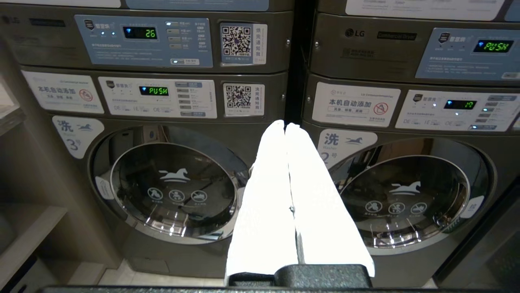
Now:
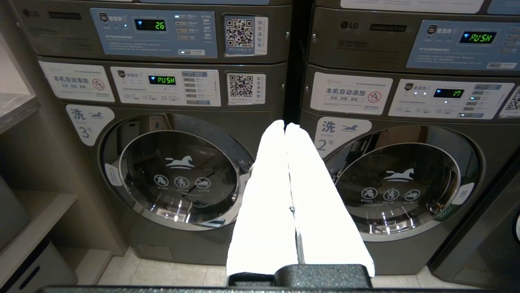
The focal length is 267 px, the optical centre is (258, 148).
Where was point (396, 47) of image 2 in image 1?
[405, 56]
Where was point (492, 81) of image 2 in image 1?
[506, 92]
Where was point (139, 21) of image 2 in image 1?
[128, 28]
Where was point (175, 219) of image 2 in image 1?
[171, 232]
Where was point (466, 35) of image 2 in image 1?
[481, 43]
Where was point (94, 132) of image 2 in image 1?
[83, 144]
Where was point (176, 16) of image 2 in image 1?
[168, 23]
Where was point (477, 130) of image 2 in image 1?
[489, 142]
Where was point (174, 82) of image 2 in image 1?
[166, 93]
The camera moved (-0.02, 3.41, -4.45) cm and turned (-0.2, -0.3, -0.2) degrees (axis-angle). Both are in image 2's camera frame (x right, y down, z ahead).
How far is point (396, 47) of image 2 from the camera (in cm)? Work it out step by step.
Match in image 1: (405, 56)
Lens distortion: small
Corrected for the turn = (405, 56) rotated by (0.2, 0.3, 0.2) degrees = (407, 55)
Shift in x = 407 - 396 = 11 px
Pixels from centre = 407 - 258 = 149 px
Depth = (focal length * move right - pixels from centre * move ahead) / shift = (267 * (-0.02) - 149 * (-4.45)) / 11 = (-5.34 - (-663.05)) / 11 = 657.71 / 11 = 59.8 cm
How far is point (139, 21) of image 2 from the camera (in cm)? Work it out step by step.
Match in image 1: (128, 28)
Lens distortion: small
Corrected for the turn = (128, 28) rotated by (0.2, 0.3, 0.2) degrees = (130, 27)
Shift in x = 130 - 139 = -9 px, too small to triangulate
Estimated depth ~ 60.2 cm
